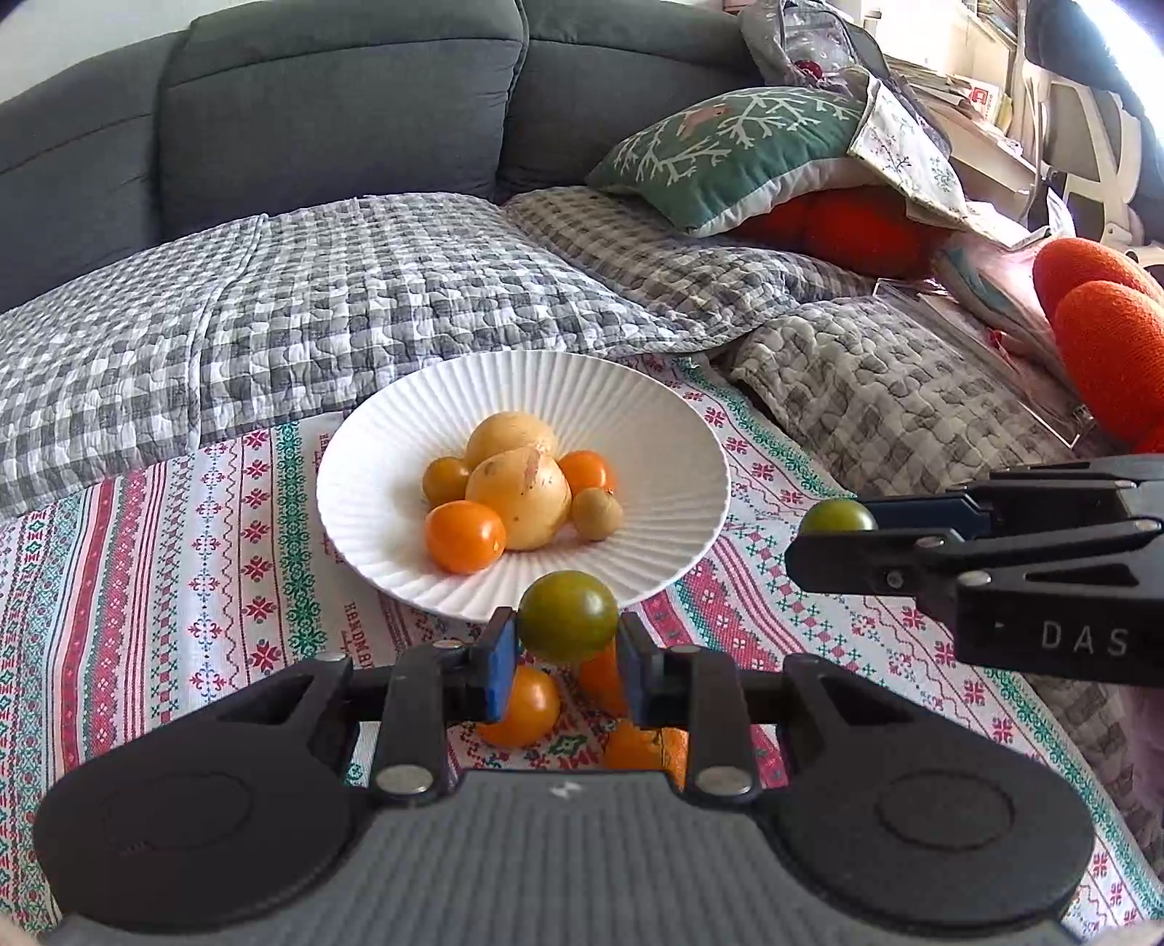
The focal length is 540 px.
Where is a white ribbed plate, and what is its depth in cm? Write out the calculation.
Location: (377, 464)
Edges: (317, 505), (727, 462)
Apparent size = sqrt((727 - 317)^2 + (505 - 462)^2) = 412 px
Actual size ≈ 20.9 cm
Distance from the camera = focal length * actual size / apparent size = 540 * 20.9 / 412 = 27.4 cm
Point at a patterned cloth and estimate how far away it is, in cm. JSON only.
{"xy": [182, 583], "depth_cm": 23.7}
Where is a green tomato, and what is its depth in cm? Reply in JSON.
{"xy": [567, 617], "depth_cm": 14.0}
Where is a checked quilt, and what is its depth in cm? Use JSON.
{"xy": [291, 290], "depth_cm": 38.7}
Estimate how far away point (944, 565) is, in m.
0.10
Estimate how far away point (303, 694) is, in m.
0.08
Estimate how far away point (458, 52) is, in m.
0.60
